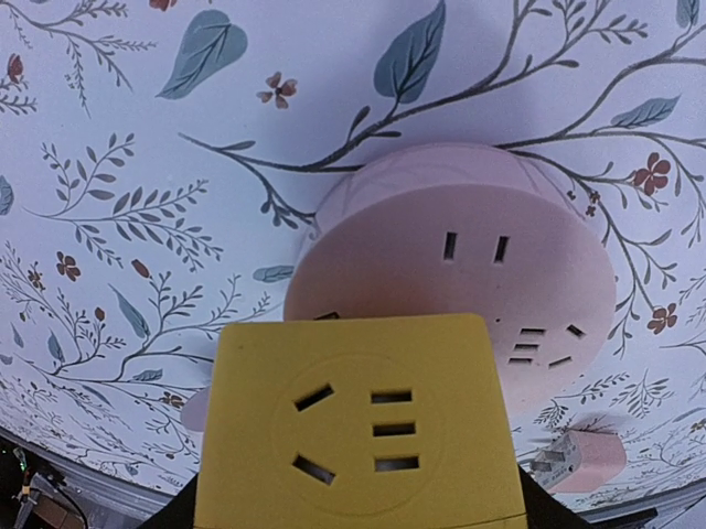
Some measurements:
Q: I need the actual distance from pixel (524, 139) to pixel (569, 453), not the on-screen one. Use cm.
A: About 17 centimeters apart.
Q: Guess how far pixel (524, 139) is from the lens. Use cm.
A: 10 centimeters, roughly.
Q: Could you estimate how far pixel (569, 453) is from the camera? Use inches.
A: The depth is 7 inches.
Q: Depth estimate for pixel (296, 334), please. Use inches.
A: I'd estimate 3 inches.
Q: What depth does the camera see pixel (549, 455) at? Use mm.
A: It's about 184 millimeters away.
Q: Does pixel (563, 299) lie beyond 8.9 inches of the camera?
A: No.
